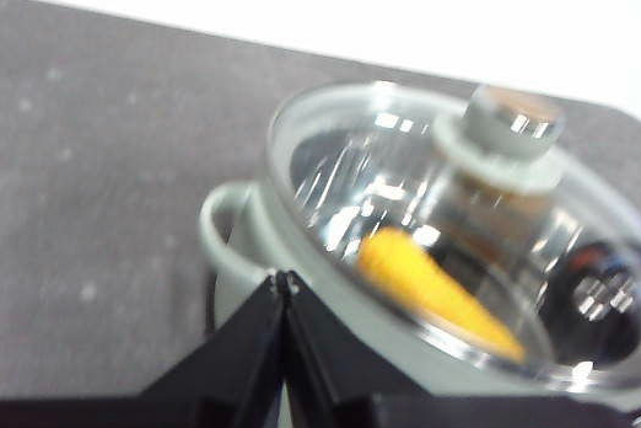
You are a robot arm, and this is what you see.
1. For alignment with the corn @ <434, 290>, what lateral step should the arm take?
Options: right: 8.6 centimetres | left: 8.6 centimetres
right: 8.6 centimetres
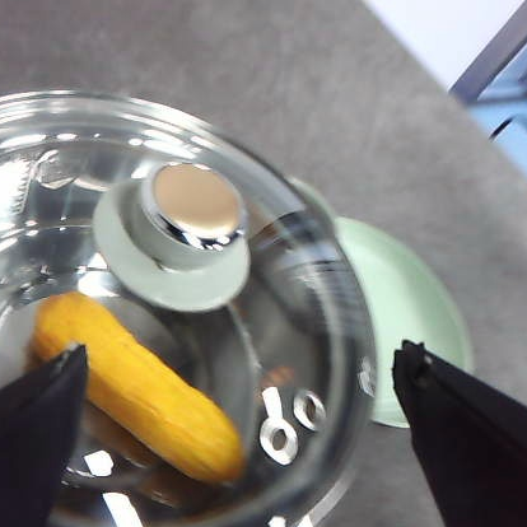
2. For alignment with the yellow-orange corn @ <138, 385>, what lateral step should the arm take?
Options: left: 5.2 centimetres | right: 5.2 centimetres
left: 5.2 centimetres
